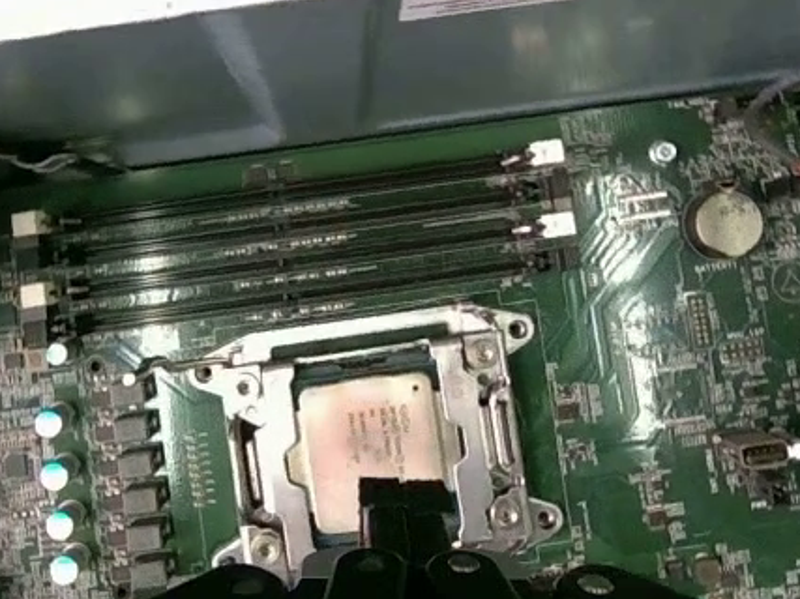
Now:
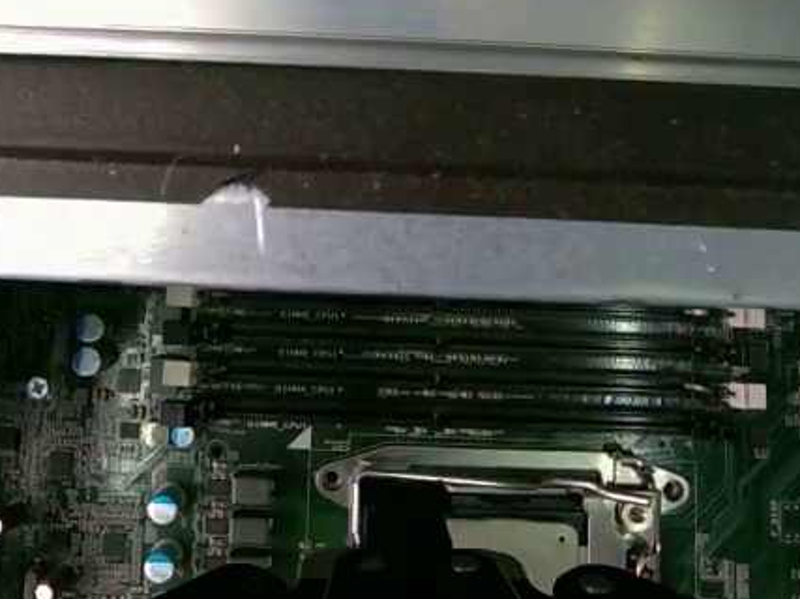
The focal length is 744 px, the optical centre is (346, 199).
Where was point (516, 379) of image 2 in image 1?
[356, 252]
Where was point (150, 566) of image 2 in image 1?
[45, 474]
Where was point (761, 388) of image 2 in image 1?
[568, 215]
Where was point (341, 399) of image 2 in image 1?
[200, 299]
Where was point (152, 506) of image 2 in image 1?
[38, 421]
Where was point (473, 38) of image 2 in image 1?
out of view
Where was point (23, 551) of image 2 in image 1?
out of view
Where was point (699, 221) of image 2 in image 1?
out of view
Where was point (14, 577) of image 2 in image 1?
out of view
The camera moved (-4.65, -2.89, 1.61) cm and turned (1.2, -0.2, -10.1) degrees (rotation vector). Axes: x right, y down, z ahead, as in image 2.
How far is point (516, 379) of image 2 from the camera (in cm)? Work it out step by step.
In image 1: (356, 252)
Lens distortion: small
Corrected for the turn = (356, 252) rotated by (-1.2, 0.2, 10.1) degrees = (348, 269)
Parallax in x = 348 - 516 = -168 px
Pixels from centre = 348 - 346 = 2 px
Depth = (focal length * move right - pixels from centre * move ahead) / parallax = (744 * (-4.65) - 2 * 1.61) / (-168) = (-3459.6 - 3.22) / (-168) = -3462.82 / (-168) = 20.6 cm
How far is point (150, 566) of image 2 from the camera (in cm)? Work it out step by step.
In image 1: (45, 474)
Lens distortion: small
Corrected for the turn = (45, 474) rotated by (-1.2, 0.2, 10.1) degrees = (1, 434)
Parallax in x = 1 - 150 = -149 px
Pixels from centre = 1 - 346 = -345 px
Depth = (focal length * move right - pixels from centre * move ahead) / parallax = (744 * (-4.65) - (-345) * 1.61) / (-149) = (-3459.6 - (-555.45)) / (-149) = -2904.15 / (-149) = 19.5 cm
